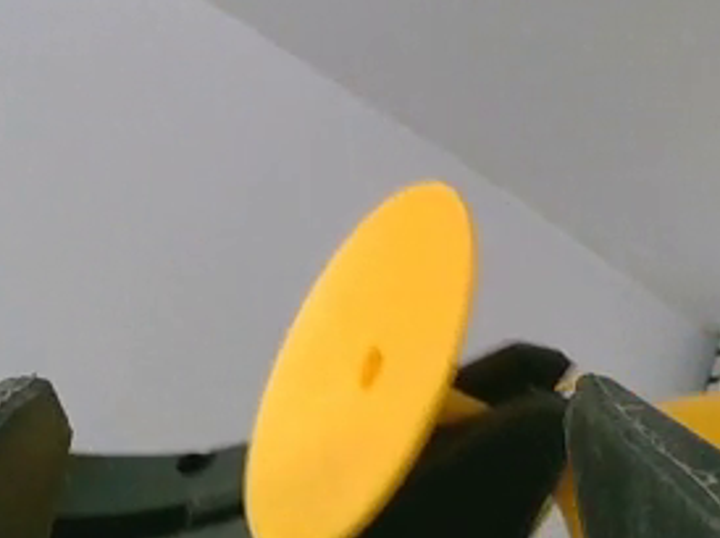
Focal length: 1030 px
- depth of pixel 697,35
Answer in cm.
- Somewhere near 68.2 cm.
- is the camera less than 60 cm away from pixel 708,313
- no
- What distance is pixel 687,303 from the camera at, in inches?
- It's roughly 38.3 in from the lens.
